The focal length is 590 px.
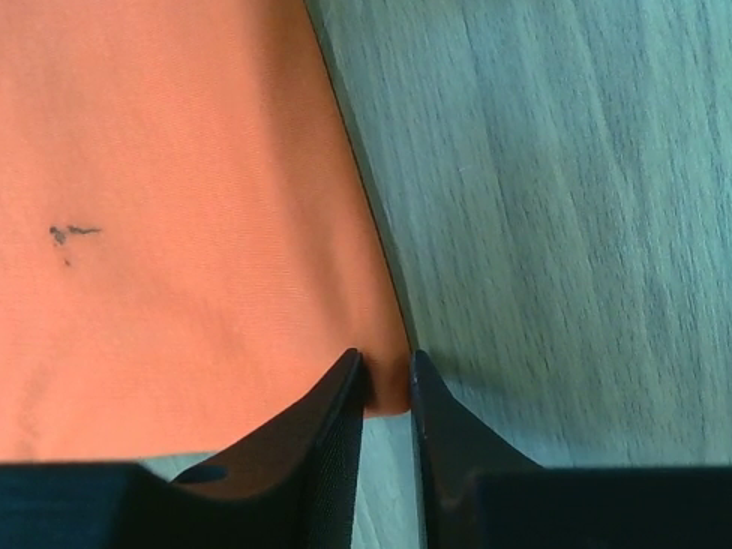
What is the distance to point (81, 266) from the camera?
182mm

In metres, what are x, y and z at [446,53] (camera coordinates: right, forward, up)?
(0.018, 0.133, 0.050)

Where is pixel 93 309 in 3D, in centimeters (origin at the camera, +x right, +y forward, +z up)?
(-8.3, 18.5, -1.1)

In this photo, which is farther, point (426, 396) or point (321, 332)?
point (321, 332)

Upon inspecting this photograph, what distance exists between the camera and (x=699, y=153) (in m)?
0.118

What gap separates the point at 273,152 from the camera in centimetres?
14.6

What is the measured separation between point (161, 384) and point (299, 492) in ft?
0.419

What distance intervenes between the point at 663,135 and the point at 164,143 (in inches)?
4.82

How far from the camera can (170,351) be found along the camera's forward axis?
6.97 inches

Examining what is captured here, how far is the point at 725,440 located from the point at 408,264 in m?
0.086

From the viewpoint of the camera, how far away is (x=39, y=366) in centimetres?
20.3

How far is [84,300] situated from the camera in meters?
0.186

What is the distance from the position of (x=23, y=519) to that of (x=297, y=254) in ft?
0.383

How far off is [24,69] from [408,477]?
0.511 ft

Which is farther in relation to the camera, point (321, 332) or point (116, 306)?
point (116, 306)

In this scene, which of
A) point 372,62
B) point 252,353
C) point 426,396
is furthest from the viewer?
point 252,353

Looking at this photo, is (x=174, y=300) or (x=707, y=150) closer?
(x=707, y=150)

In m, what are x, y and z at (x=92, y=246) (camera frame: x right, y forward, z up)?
(-0.080, 0.179, 0.008)

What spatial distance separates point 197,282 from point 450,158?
78 mm

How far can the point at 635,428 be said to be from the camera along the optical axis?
0.446 feet

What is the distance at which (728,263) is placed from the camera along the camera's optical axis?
12.1 cm

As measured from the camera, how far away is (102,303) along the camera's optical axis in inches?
7.19

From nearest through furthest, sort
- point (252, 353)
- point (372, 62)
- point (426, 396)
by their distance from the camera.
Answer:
point (426, 396) → point (372, 62) → point (252, 353)
